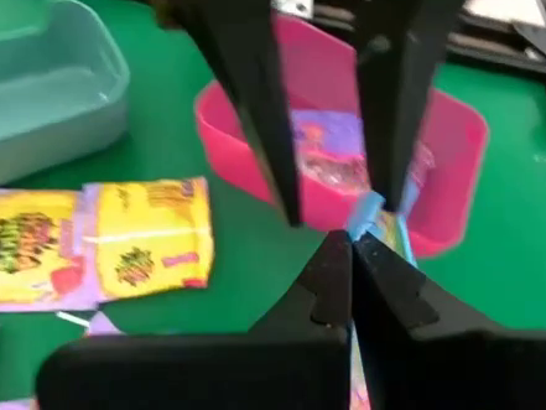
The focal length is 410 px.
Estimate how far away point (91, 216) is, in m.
0.265
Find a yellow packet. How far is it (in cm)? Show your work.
Location: (149, 240)
Endpoints: (84, 244), (211, 232)
Span in the image = sqrt((211 - 84)^2 + (244 - 232)^2) = 128 px
True span: about 8.0 cm
Distance from the camera = focal length * true span / span in the image = 410 * 8.0 / 128 = 25.6 cm
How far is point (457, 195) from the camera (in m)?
0.277
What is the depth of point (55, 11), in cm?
29.4
